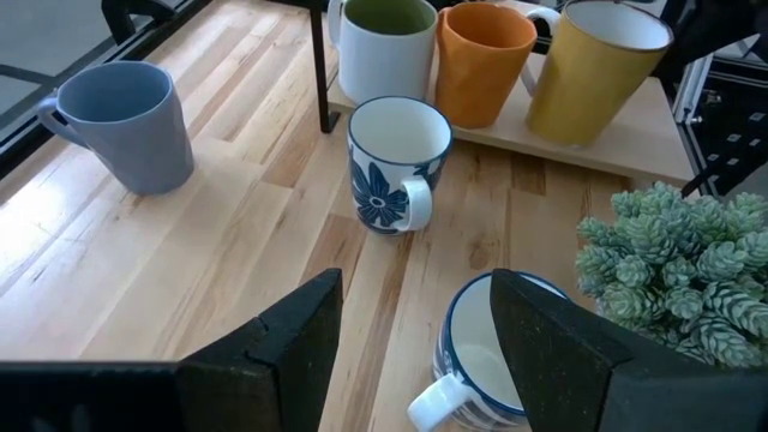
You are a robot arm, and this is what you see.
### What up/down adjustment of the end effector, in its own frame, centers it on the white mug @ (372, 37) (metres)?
The up/down move of the end effector in its own frame that lines it up with the white mug @ (372, 37) is 0.091 metres up.

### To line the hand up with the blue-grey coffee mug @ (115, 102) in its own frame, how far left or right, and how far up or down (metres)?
Move the gripper 0.264 metres to the left and 0.035 metres up.

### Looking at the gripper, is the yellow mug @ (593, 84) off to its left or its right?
I'd say right.

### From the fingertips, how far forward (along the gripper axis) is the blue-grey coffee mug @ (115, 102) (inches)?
10.9 inches in the pointing direction.

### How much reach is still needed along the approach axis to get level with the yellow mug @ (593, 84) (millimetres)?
269 millimetres more.

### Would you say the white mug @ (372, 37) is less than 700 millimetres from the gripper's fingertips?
Yes.

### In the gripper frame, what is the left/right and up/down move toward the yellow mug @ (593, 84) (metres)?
To line the gripper up with the yellow mug @ (593, 84) in its own frame, it should move 0.173 metres to the right and 0.051 metres up.

